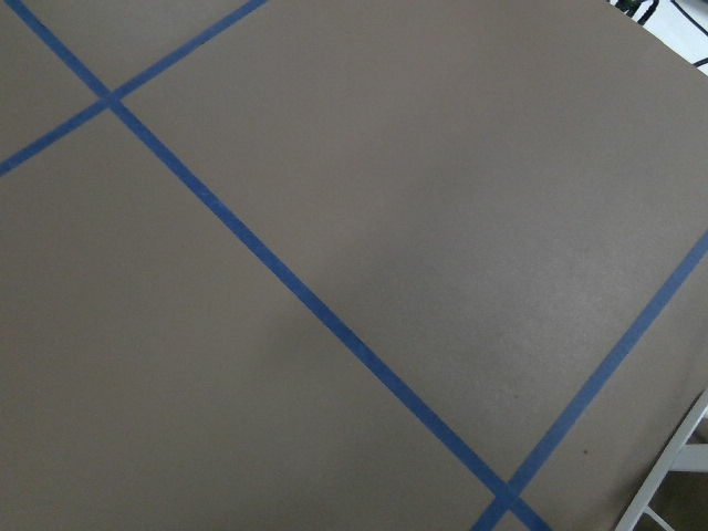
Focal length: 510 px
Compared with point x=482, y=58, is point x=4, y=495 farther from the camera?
No.
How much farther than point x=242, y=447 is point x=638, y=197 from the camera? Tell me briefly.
by 9.2cm
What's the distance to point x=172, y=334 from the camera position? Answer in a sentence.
I'd estimate 32.9cm.
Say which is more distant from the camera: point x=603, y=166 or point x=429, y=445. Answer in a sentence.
I think point x=603, y=166.
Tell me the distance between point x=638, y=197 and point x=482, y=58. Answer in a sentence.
The distance is about 17.1cm.
